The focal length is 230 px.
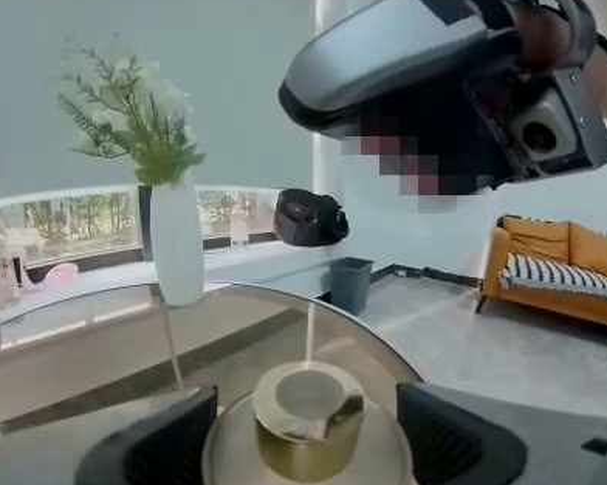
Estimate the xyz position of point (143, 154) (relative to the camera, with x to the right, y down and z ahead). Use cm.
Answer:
(-20.9, -12.1, 27.1)

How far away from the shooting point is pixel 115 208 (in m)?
0.77

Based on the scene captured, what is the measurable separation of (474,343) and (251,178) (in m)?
1.35

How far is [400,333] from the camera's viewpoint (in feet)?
3.44

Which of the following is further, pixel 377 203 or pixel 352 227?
pixel 377 203

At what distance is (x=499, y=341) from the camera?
912 mm

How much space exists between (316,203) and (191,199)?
2.666 ft

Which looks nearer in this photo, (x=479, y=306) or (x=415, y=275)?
(x=479, y=306)

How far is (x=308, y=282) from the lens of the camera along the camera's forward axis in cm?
120.6

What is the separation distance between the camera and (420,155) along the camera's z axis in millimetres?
100

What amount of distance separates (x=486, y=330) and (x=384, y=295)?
70.0 centimetres

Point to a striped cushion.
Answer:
(589, 281)

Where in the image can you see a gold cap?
[308,423]

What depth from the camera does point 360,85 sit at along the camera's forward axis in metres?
0.07

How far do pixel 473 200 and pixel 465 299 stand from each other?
2.741 feet

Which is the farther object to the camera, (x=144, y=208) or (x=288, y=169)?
(x=288, y=169)

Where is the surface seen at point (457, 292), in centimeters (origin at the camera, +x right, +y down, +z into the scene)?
(123.4, 37.0, 162.9)

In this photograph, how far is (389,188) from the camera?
1834 millimetres

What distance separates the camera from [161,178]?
28.6 cm
